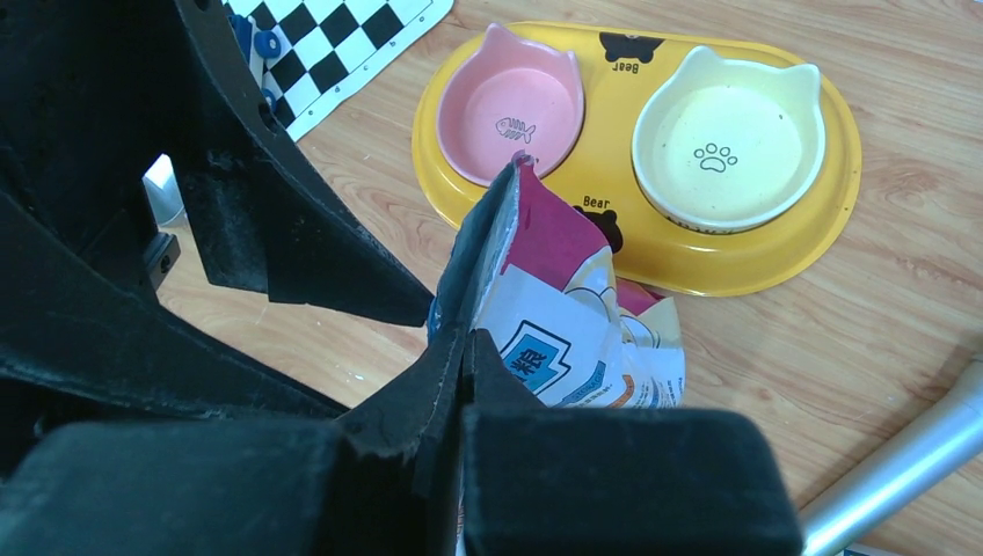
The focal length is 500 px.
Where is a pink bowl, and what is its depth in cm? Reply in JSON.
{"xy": [510, 109], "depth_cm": 44.4}
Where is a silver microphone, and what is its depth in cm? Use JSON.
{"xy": [937, 445], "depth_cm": 32.5}
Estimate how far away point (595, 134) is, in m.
0.395
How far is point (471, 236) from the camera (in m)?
0.143
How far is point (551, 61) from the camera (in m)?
0.415
